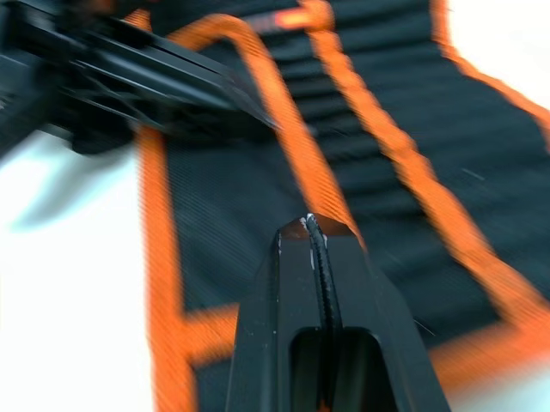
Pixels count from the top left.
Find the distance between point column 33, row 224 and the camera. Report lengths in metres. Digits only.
0.120
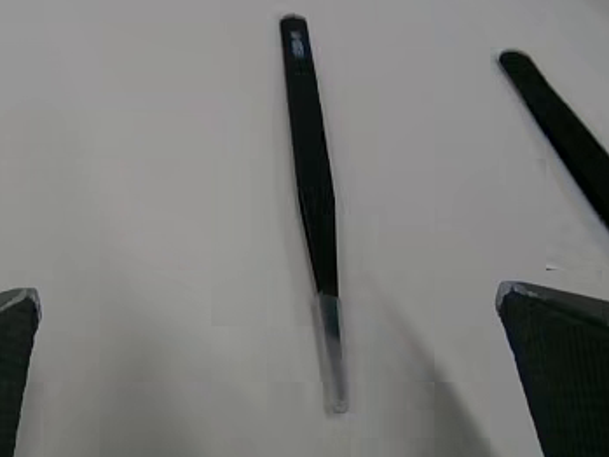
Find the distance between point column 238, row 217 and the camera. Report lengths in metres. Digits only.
0.152
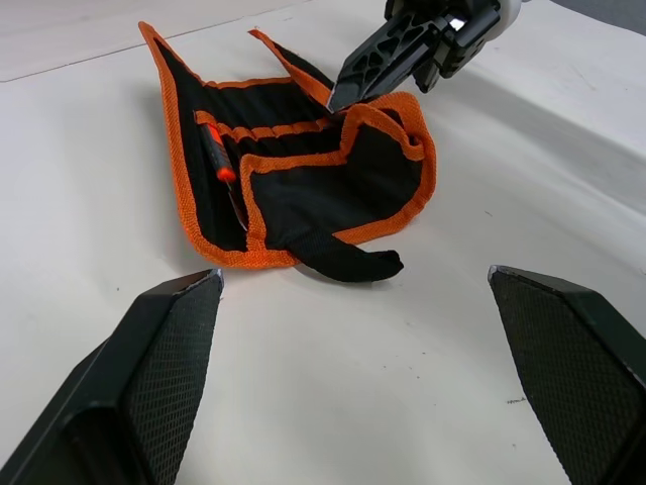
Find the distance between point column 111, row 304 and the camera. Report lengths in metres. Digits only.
0.168
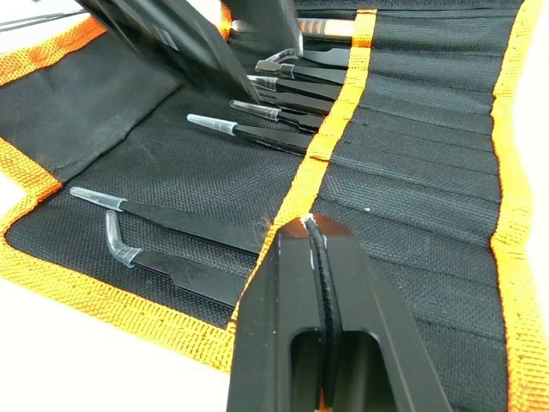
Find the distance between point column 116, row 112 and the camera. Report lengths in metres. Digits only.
0.161
